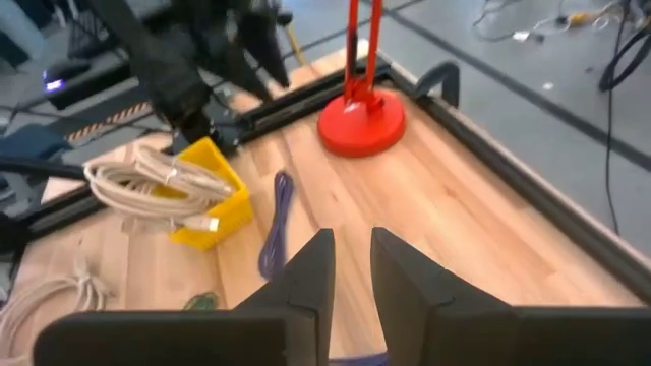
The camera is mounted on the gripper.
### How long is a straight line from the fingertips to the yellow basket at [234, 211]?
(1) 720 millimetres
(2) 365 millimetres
(2) 365 millimetres

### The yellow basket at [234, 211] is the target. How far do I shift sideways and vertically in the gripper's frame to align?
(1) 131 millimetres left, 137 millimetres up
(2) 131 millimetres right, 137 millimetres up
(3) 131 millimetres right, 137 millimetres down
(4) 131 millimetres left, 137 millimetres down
(4) 131 millimetres left, 137 millimetres down

